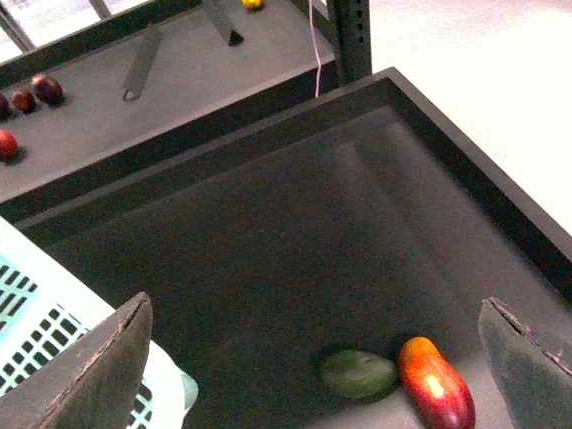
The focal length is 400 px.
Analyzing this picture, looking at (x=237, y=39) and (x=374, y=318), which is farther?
(x=237, y=39)

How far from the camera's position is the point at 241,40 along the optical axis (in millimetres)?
1153

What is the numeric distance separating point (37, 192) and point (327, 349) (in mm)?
713

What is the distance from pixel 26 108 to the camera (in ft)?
3.905

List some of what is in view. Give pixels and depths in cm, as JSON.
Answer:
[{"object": "basket", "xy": [12, 306], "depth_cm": 40.7}, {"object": "green fruit", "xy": [359, 373], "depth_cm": 49.5}]

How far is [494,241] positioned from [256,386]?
41.9 centimetres

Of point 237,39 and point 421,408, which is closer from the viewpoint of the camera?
point 421,408

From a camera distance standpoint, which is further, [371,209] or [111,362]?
[371,209]

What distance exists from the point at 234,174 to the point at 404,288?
0.423m

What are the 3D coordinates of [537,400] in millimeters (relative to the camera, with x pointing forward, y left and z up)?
(79, -51, -37)

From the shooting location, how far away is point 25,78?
1.336 meters

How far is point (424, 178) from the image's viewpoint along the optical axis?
2.362 feet

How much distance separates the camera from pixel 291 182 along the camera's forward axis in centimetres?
79.1

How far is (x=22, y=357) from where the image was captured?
42.5cm

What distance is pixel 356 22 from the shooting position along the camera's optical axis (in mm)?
743

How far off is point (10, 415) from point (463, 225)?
2.198 feet

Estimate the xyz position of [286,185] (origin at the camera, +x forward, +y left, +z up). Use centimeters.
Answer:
(78.8, -0.1, 5.7)

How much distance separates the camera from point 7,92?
1.305 m
